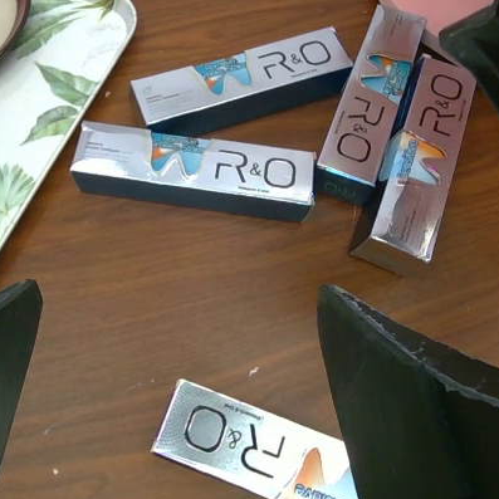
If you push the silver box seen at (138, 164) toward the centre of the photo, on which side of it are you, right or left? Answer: Left
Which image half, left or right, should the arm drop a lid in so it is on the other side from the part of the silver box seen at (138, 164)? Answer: Right
